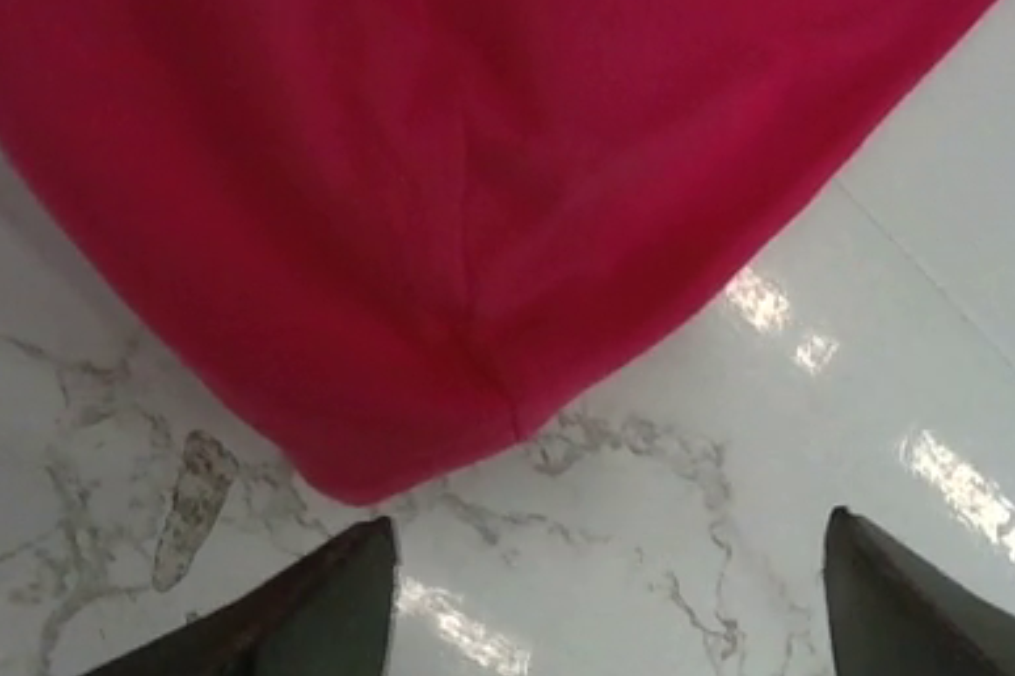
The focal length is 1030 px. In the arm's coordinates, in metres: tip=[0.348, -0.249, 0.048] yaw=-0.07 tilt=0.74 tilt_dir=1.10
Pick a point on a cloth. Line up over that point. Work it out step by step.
Cloth: pixel (418, 87)
Spot straight below the gripper: (537, 476)
Gap right in the picture ≈ -0.021 m
Gap up in the picture ≈ 0.065 m
Picture right, in the arm's axes = (cos(yaw), sin(yaw)) = (cos(-0.07), sin(-0.07)) = (0.998, -0.070)
Picture up, in the arm's axes = (-sin(yaw), cos(yaw)) = (0.070, 0.998)
Move = gap right · picture right + gap up · picture up = -0.021 · (0.998, -0.070) + 0.065 · (0.070, 0.998) = (-0.016, 0.066) m
Goal = tip + move = (0.348, -0.249) + (-0.016, 0.066) = (0.332, -0.183) m
Length of the move = √((-0.016)² + 0.066²) = 0.068 m
Lined up to begin with (within 0.02 m)? 0.068 ≥ 0.02, so no
